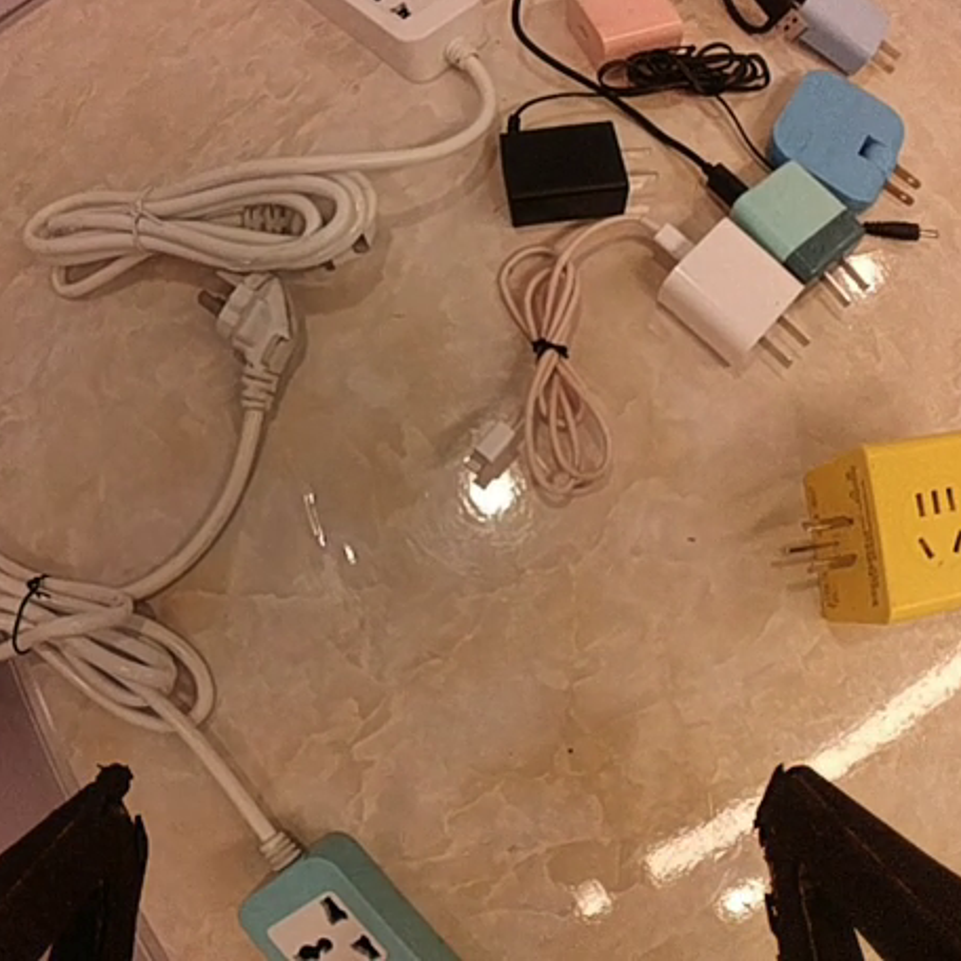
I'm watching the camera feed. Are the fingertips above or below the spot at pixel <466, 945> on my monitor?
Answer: above
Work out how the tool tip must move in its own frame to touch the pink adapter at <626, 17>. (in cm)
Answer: right 8.6 centimetres, up 13.8 centimetres, forward 28.5 centimetres
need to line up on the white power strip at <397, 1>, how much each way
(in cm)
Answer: left 1.9 centimetres, up 14.4 centimetres
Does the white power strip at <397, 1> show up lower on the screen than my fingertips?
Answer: no
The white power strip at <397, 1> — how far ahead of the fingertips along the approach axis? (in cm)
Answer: roughly 30.3 centimetres
